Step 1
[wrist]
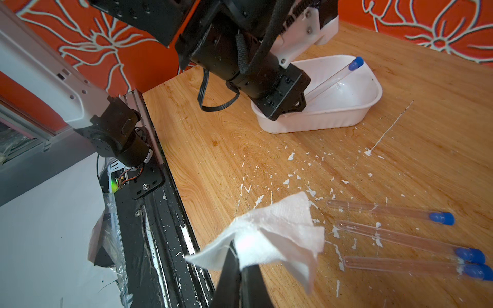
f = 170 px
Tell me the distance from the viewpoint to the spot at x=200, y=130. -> around 445 millimetres
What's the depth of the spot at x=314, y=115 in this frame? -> around 335 millimetres
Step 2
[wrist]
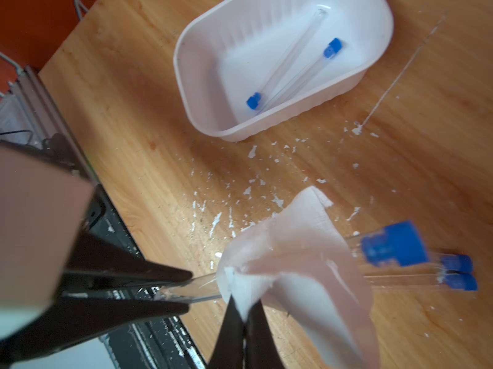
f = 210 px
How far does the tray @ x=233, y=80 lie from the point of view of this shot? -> around 322 millimetres
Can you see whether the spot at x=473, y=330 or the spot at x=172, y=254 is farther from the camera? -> the spot at x=172, y=254
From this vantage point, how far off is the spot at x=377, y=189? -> around 255 millimetres
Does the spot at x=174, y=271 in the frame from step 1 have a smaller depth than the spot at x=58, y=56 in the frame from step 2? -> yes
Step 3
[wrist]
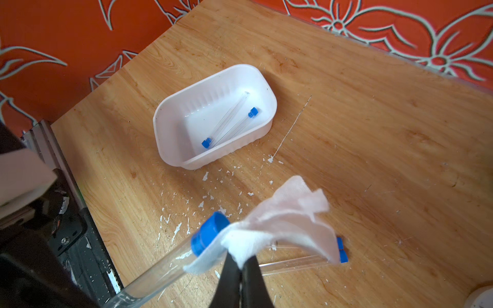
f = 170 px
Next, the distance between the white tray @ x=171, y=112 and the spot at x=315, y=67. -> around 367 millimetres
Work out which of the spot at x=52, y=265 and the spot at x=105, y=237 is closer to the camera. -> the spot at x=52, y=265
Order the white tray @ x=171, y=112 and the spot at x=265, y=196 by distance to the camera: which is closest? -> the spot at x=265, y=196
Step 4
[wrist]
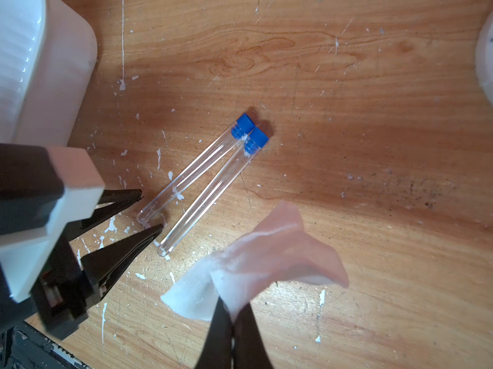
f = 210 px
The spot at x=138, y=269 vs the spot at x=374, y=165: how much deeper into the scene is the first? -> around 73 millimetres
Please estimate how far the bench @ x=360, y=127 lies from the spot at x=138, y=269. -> around 266 millimetres
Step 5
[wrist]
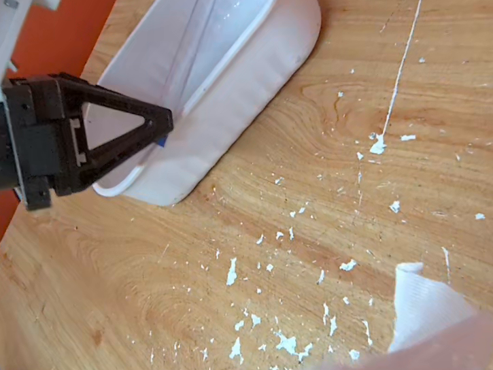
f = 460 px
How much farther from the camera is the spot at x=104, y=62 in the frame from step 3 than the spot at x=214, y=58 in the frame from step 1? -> 385 millimetres
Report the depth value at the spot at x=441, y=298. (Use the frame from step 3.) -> around 236 millimetres
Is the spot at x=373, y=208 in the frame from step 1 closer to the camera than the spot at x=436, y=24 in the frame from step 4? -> no
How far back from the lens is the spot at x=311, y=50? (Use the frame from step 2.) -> around 294 millimetres
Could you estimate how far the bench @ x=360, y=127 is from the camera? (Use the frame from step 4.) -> around 168 millimetres
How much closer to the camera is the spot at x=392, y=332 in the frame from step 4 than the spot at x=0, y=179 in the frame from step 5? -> 121 millimetres
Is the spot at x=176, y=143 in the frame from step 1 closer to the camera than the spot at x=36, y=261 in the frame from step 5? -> yes
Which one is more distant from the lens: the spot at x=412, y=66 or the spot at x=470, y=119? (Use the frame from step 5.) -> the spot at x=412, y=66
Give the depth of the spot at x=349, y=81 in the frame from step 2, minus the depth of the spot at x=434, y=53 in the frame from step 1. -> -200 millimetres
